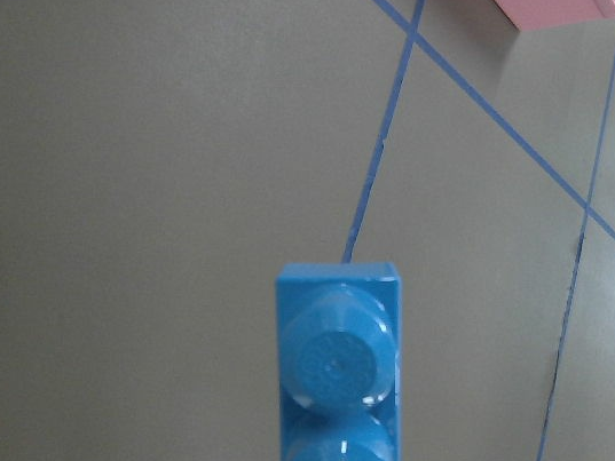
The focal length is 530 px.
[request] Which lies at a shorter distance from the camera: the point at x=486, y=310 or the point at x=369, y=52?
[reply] The point at x=369, y=52.
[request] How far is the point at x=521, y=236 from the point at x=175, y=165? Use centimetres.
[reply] 42 centimeters.
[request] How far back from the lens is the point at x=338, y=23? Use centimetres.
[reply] 41 centimeters.
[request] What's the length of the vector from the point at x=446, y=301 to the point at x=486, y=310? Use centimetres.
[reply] 7 centimeters.
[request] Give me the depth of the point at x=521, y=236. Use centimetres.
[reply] 59 centimeters.
